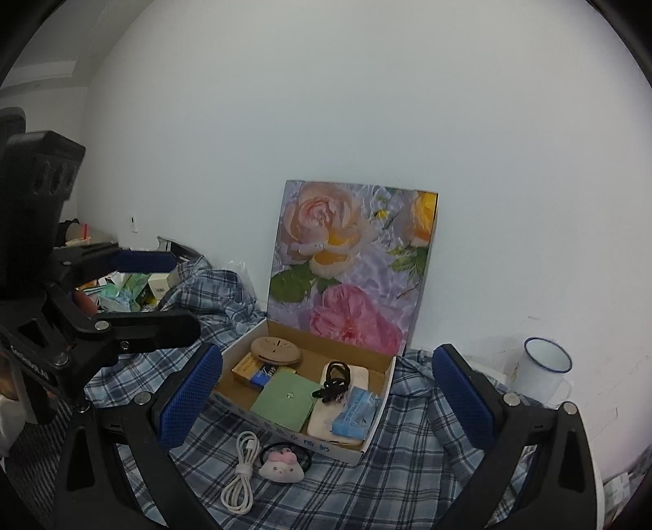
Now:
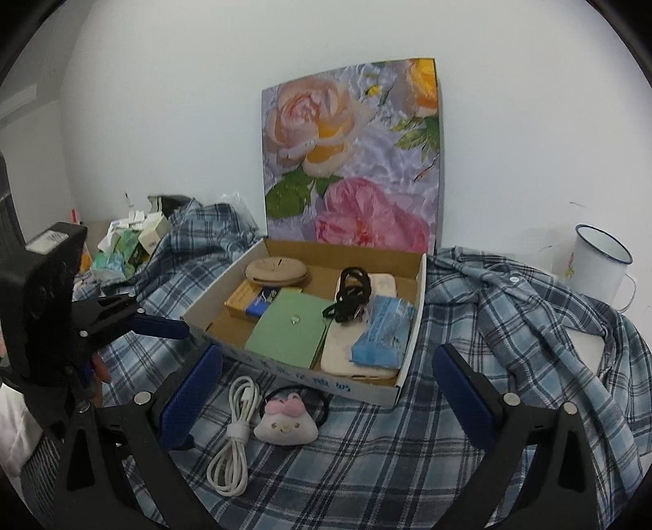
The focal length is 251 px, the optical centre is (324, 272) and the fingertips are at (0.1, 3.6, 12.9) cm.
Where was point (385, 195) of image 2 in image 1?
[372, 304]
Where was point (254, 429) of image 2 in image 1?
[258, 469]
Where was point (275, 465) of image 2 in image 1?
[271, 495]
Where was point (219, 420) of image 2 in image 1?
[227, 460]
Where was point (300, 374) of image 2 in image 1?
[294, 436]
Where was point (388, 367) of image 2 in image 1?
[357, 438]
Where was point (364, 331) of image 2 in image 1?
[341, 411]
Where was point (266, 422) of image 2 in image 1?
[269, 466]
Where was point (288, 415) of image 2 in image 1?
[285, 462]
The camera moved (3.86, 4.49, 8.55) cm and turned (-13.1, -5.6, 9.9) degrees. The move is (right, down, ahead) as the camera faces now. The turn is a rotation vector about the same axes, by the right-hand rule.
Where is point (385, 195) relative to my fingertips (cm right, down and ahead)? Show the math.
In image 1: (372, 304)
Lens distortion: too large to triangulate
Depth by eye ≈ 31.8 cm
Right of the camera ≈ 8.1 cm
Down from the camera ≈ -10.3 cm
From the fingertips = (right, down, depth) - fingertips = (8.1, -10.3, 31.8) - (0.1, 3.6, 12.9) = (8.0, -13.9, 18.9) cm
If I closed now, would that point be between the fingertips? no
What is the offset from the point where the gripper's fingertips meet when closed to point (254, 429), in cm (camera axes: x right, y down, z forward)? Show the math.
In image 1: (258, 469)
Lens distortion: large, but it has little effect on this depth
Without the rotation = (258, 469) rotated by (13.1, 5.6, -9.9) degrees = (316, 392)
Disparity in x = 316 - 254 = 62 px
Pixels from centre = 316 - 324 = -8 px
Depth = (focal length · move right - pixels from centre · move ahead) / disparity = (251 · 3.86 - (-8) · 8.55) / 62 = (968.86 - (-68.4)) / 62 = 1037.26 / 62 = 16.7 cm
Right of the camera ≈ -5.6 cm
Down from the camera ≈ 12.5 cm
From the fingertips = (right, down, depth) - fingertips = (-5.6, 12.5, 16.7) - (0.1, 3.6, 12.9) = (-5.7, 8.9, 3.8) cm
If I closed now, would that point be between the fingertips? no
